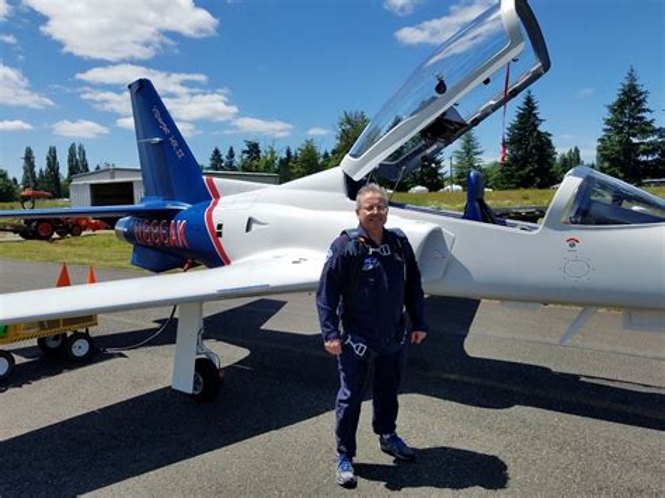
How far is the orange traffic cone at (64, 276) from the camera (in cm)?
554.7
